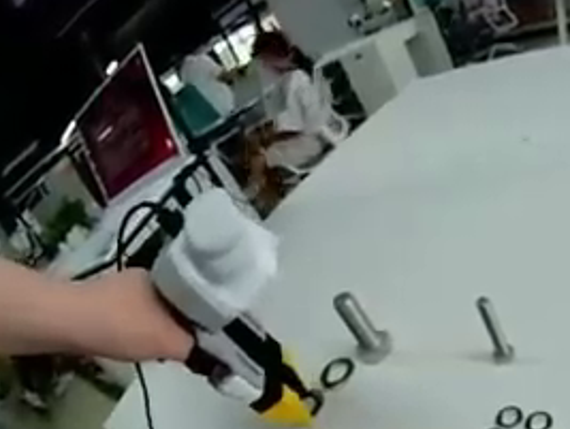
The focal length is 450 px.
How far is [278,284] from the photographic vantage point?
0.62 meters

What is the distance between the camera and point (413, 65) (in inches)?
157.72

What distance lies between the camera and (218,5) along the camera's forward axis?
548.8cm

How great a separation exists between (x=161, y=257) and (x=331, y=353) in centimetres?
21.3

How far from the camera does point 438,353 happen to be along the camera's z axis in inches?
13.52

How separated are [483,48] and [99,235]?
436.8 cm

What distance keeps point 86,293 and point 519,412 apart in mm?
304

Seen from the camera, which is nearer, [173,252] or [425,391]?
[173,252]

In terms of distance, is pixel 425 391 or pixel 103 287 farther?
pixel 425 391

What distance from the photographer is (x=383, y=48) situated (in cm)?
355.9

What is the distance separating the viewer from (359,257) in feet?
1.82

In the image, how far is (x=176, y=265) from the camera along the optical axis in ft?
0.95

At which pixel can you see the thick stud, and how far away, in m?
(359, 325), 0.371 m

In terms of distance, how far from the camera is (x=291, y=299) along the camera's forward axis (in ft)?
1.86

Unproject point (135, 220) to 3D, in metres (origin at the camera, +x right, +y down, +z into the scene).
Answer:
(-0.258, 0.001, 0.750)

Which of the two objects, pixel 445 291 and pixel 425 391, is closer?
pixel 425 391

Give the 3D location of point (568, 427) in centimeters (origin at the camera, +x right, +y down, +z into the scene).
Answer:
(17.2, 13.1, 21.6)

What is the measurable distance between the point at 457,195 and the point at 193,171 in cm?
48.8
